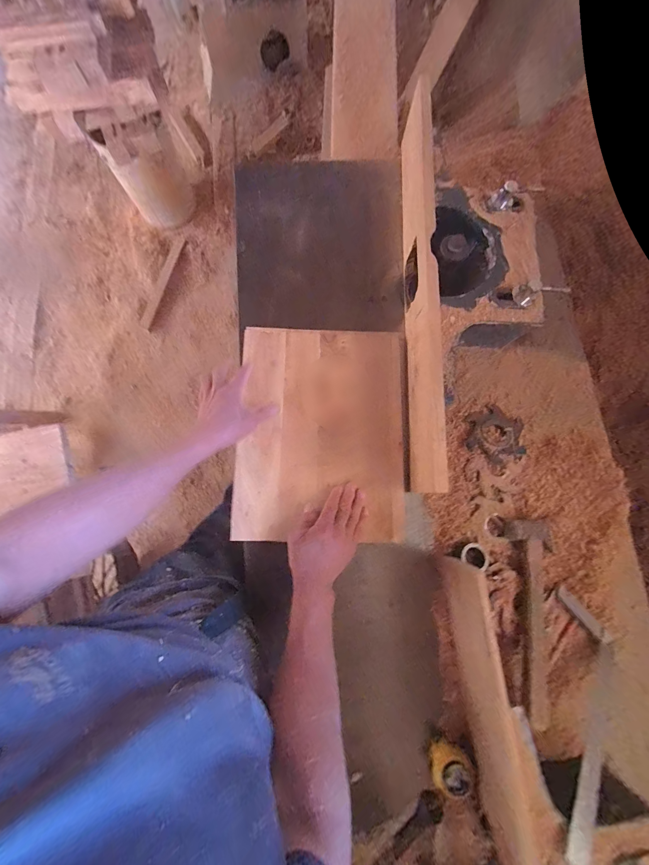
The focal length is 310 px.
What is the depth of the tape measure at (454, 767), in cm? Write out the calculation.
Edges: (446, 738), (446, 798)
True span parallel to the image plane ≈ 8.8 cm
Span in pixels = 798 - 738 = 60 px
Distance from the camera = focal length × true span / span in pixels = 310 × 8.8 / 60 = 45.5 cm
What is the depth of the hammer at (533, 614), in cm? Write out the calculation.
Edges: (531, 521), (533, 732)
True span parallel to the image plane ≈ 33.4 cm
Span in pixels = √((533 - 531)² + (732 - 521)²) = 211 px
Distance from the camera = focal length × true span / span in pixels = 310 × 33.4 / 211 = 49.1 cm
